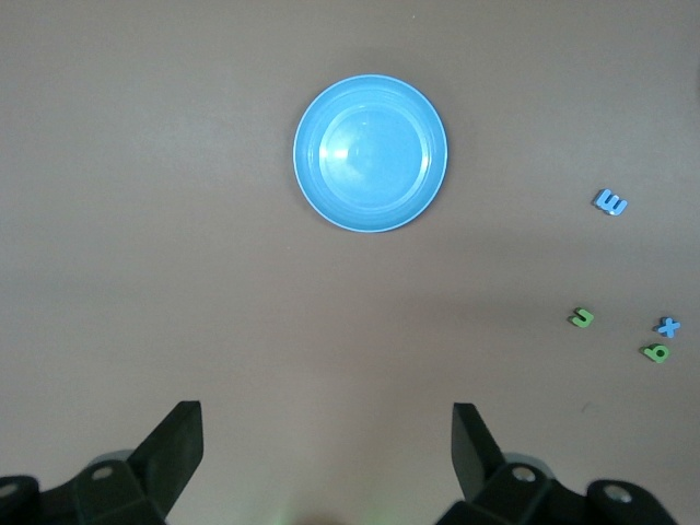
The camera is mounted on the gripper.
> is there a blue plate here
yes
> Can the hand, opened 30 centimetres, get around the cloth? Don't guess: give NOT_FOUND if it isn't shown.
NOT_FOUND
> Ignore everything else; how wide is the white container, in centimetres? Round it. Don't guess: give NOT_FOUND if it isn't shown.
NOT_FOUND
